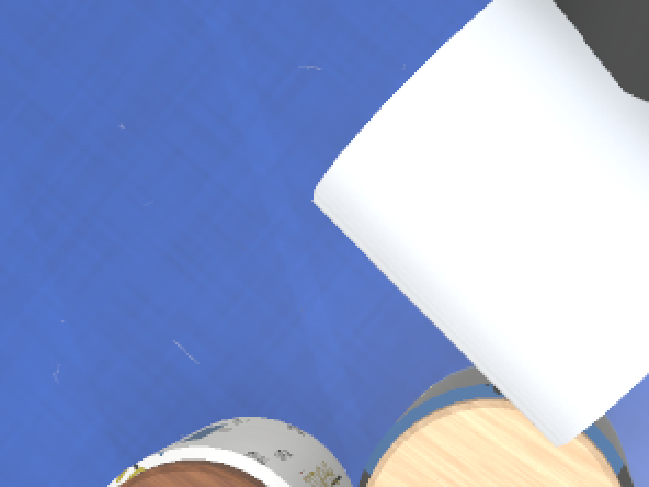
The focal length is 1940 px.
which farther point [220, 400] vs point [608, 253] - Point [220, 400]
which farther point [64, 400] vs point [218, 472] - Point [64, 400]
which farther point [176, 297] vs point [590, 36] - Point [176, 297]
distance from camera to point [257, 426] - 0.677 metres
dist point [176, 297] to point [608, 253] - 0.382 metres
